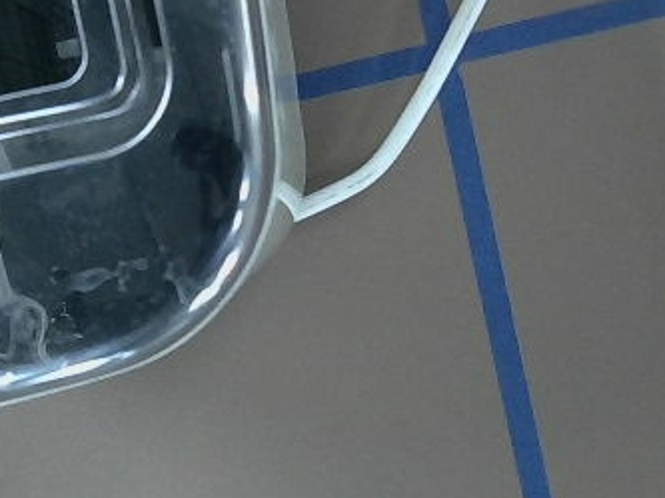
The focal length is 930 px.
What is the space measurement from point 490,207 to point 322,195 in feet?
0.202

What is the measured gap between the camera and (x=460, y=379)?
351 mm

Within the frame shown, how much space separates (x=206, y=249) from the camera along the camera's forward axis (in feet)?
0.551

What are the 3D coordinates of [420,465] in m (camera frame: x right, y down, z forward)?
(0.033, 0.081, 0.354)

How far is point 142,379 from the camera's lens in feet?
1.154

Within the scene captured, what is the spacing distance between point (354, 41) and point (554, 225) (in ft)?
0.324

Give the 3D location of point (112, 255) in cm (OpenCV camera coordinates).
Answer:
(-4.0, 0.1, 16.7)

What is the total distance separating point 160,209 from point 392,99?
0.620 ft

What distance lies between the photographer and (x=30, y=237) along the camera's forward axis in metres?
0.167

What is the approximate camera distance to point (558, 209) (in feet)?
1.133

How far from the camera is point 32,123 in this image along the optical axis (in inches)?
6.52

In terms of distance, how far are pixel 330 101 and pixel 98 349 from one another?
0.629 ft

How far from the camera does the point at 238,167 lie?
0.548 feet

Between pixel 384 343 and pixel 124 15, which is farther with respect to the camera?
pixel 384 343

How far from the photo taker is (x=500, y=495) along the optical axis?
354 mm

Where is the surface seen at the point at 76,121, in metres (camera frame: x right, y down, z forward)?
(-0.047, -0.023, 0.166)

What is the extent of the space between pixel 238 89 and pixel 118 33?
0.078ft

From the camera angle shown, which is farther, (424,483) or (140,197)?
(424,483)

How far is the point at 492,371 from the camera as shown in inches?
13.80

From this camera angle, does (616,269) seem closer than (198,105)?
No
